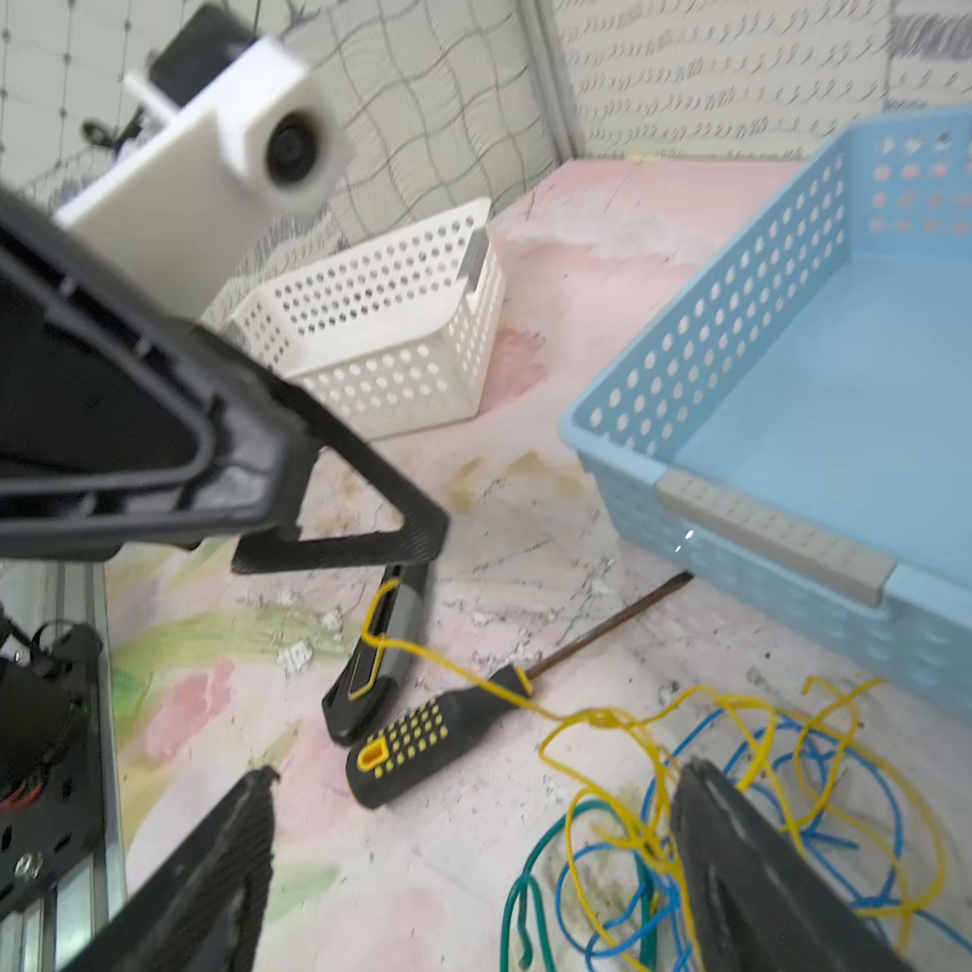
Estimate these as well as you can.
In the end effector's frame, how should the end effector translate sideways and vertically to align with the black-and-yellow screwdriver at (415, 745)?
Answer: 2.7 cm left and 12.5 cm down.
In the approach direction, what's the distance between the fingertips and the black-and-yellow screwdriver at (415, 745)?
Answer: 11.2 cm.
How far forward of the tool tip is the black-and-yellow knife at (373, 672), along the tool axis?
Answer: 15.4 cm.
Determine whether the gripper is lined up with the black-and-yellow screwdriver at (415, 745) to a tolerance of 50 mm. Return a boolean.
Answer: False
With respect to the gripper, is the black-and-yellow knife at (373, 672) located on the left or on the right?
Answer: Left.
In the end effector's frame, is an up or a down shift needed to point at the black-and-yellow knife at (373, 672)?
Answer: Down.
